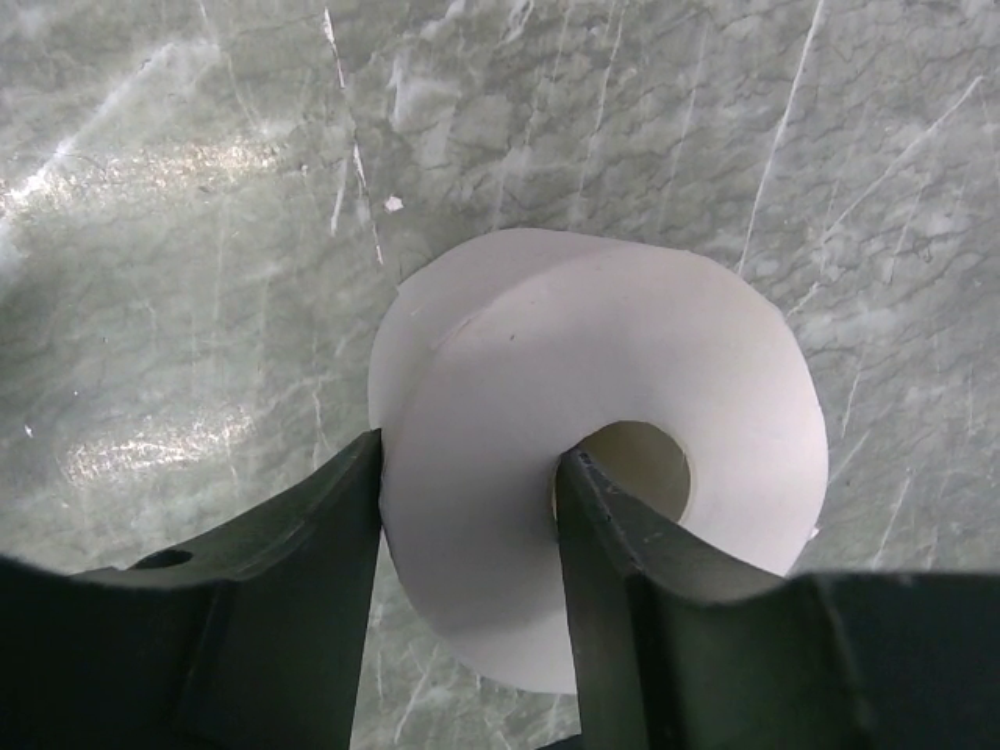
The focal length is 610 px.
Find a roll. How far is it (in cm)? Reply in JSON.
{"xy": [533, 339], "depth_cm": 12.6}
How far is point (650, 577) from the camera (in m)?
0.068
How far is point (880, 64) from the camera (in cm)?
23.8
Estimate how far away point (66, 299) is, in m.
0.193
